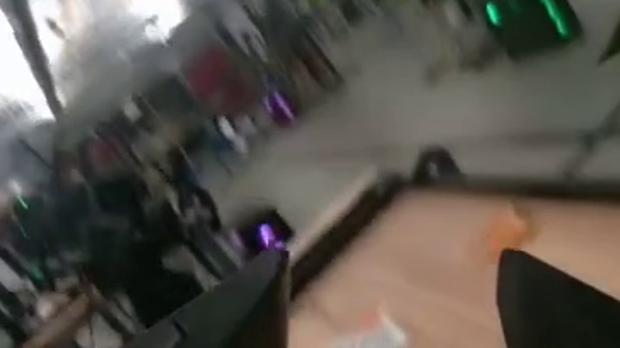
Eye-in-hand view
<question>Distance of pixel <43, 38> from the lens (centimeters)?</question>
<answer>~311.9 cm.</answer>
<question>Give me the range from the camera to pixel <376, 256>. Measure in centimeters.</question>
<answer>~71.3 cm.</answer>
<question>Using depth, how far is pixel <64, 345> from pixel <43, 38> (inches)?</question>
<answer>~87.2 in.</answer>
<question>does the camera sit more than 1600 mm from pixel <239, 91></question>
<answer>Yes.</answer>
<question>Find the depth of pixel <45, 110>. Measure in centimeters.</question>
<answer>~313.4 cm.</answer>
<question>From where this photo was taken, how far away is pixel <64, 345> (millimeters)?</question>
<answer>~1423 mm.</answer>
